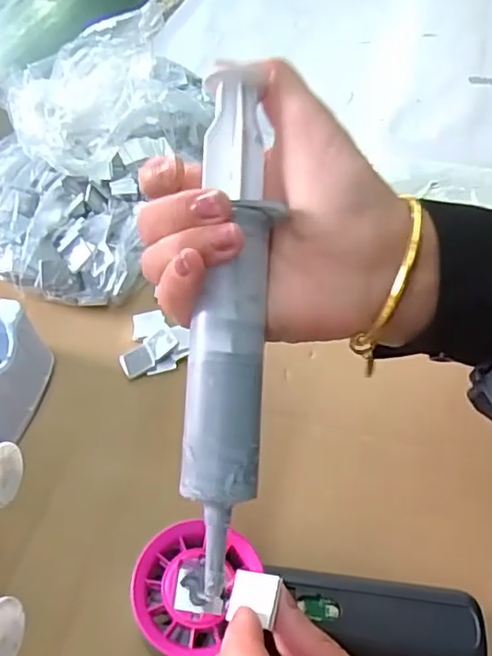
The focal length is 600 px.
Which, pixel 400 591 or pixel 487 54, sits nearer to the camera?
pixel 400 591

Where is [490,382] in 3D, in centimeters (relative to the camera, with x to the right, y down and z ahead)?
(10.3, 2.3, 25.8)

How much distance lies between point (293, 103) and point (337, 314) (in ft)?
0.30

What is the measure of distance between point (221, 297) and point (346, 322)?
5.3 cm

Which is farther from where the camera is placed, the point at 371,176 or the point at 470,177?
the point at 470,177

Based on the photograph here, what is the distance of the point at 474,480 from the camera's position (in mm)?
355

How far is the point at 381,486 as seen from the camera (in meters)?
0.37

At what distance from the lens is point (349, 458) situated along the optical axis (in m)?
0.37

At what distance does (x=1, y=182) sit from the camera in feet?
1.43

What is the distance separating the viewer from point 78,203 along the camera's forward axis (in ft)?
1.43

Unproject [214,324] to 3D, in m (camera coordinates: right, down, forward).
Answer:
(-0.012, -0.002, 0.238)

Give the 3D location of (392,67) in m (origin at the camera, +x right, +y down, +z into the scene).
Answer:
(0.150, -0.266, 0.611)

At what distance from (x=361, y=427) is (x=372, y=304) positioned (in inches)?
5.65

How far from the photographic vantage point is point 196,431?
0.23 metres

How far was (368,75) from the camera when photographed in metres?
0.60

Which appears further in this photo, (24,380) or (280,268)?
(24,380)

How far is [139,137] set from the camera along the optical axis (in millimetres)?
484

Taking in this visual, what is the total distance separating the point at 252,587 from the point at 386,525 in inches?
5.21

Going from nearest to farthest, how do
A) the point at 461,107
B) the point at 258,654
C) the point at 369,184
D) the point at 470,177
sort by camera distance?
the point at 258,654 → the point at 369,184 → the point at 470,177 → the point at 461,107

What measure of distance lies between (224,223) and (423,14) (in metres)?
0.61

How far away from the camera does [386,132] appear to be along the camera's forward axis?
55.5 centimetres

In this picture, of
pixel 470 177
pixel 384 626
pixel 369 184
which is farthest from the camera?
pixel 470 177

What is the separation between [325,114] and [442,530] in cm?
24.4
